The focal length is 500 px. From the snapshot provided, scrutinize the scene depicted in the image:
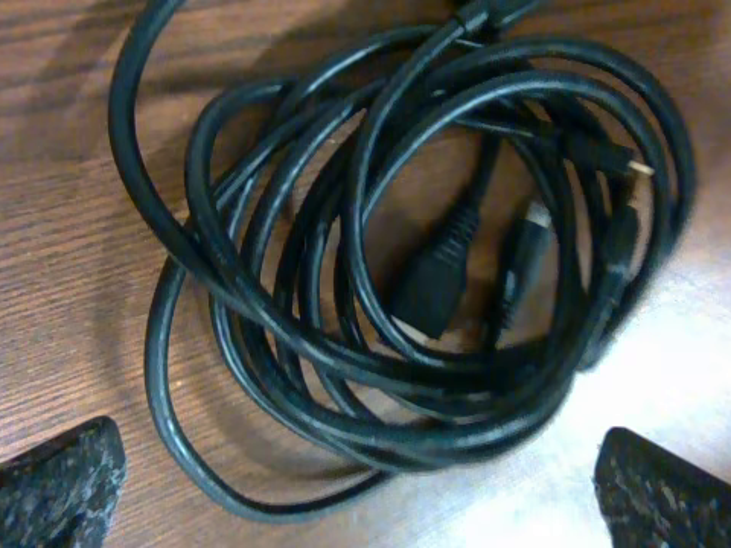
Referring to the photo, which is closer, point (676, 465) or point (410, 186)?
point (676, 465)

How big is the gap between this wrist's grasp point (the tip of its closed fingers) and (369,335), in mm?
69

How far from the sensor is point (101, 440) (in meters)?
0.09

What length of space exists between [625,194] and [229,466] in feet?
0.50

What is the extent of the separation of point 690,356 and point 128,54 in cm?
25.9

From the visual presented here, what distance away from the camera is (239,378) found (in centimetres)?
13.6

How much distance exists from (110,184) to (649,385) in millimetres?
233

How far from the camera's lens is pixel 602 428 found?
219 millimetres

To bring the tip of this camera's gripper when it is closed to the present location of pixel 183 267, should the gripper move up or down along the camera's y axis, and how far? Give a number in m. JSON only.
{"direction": "up", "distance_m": 0.035}

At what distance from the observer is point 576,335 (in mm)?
148

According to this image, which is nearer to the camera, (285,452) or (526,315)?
(285,452)

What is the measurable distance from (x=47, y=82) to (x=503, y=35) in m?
0.13

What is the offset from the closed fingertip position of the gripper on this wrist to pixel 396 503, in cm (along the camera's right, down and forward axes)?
(1.2, 5.1, 8.7)

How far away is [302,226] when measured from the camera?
13.9cm

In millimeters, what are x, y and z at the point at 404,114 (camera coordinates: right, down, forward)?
(11, -44, 135)

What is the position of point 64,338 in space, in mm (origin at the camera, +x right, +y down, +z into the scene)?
(-78, 17, 129)

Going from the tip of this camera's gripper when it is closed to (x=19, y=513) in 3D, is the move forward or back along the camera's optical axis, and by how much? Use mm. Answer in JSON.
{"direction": "back", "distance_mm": 28}

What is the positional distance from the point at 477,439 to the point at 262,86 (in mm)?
114

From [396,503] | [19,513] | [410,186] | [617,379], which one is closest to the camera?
[19,513]

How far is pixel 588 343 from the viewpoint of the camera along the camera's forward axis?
5.78 inches

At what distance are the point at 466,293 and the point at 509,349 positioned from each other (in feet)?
0.08

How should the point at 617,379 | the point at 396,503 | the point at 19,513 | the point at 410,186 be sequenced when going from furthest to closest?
the point at 617,379, the point at 396,503, the point at 410,186, the point at 19,513

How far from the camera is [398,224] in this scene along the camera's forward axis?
0.525 ft

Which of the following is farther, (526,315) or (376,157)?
(526,315)

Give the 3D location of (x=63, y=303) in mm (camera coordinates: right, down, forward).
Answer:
(-78, 8, 127)

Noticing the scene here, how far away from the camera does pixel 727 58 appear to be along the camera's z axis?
0.20 metres

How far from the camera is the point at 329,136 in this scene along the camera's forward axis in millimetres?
132
